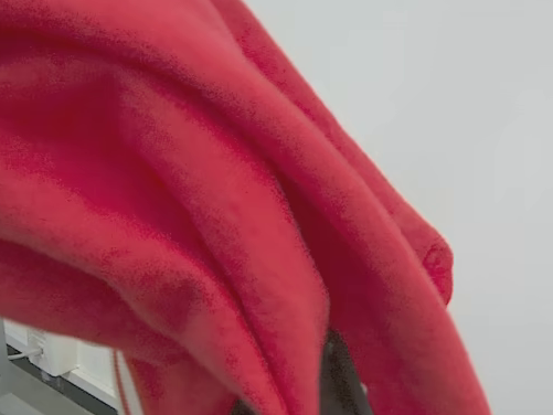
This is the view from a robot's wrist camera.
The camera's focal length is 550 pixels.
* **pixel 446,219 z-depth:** 22.0 inches
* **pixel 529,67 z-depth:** 19.6 inches
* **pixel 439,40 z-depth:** 21.6 inches
